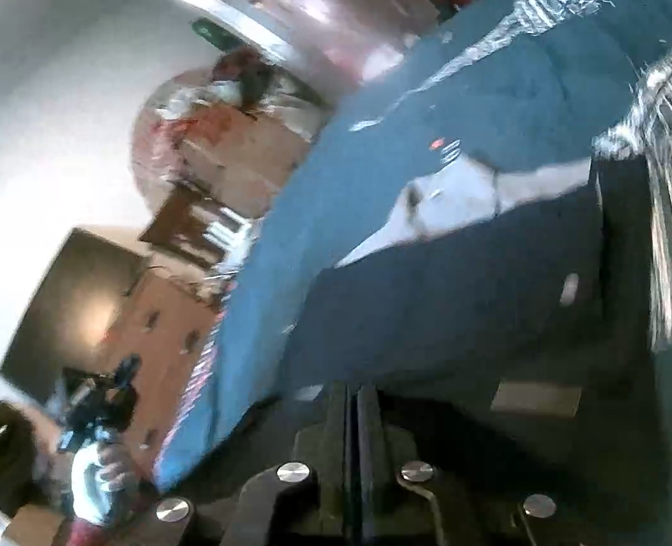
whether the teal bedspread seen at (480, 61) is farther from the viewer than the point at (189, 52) No.
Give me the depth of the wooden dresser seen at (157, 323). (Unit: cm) 152.3 cm or so.
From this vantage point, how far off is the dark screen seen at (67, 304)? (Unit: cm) Estimated at 155.4 cm.
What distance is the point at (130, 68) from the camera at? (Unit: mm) The depth is 1985 mm.
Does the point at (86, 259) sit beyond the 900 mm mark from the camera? Yes.
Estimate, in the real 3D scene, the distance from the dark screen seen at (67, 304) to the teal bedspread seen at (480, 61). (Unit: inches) About 74.1 in.
